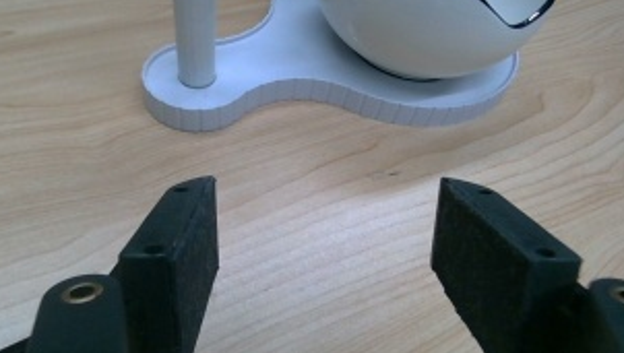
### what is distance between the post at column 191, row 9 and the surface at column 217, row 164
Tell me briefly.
Best guess: 7.4 cm.

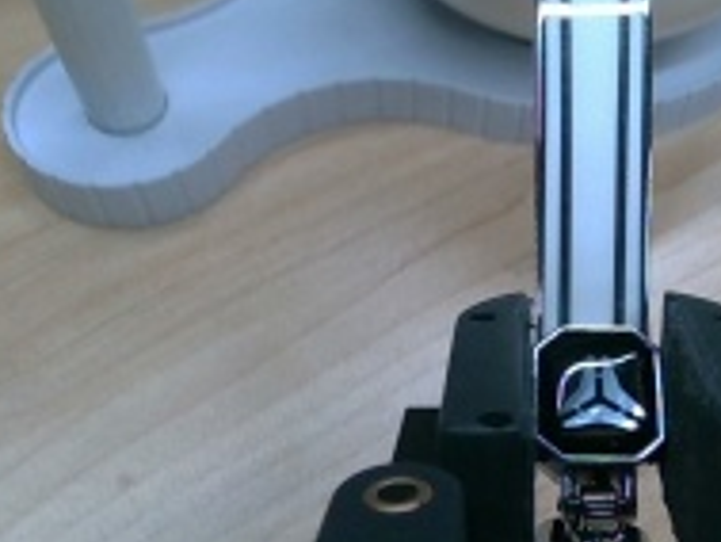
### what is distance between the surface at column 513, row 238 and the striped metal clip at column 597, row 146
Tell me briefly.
Best guess: 11.7 cm.

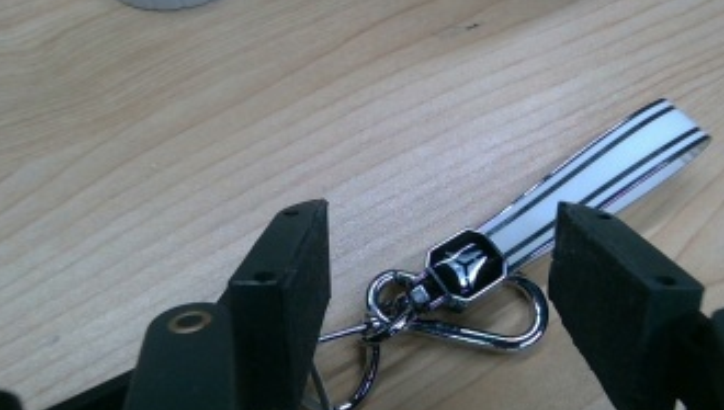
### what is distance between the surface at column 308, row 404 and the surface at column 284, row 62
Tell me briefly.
Best guess: 11.0 cm.

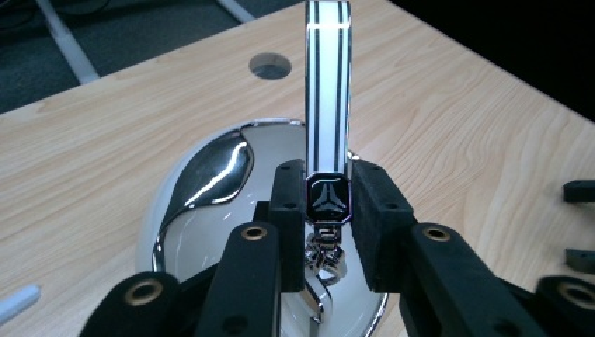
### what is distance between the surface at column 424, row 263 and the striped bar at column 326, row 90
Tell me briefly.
Best guess: 5.6 cm.

